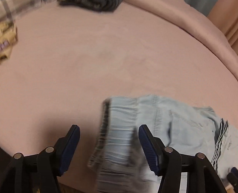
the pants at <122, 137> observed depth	129mm.
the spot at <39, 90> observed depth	144mm.
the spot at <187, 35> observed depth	426mm.
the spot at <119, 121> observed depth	139mm.
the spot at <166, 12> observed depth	394mm.
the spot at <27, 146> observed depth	106mm.
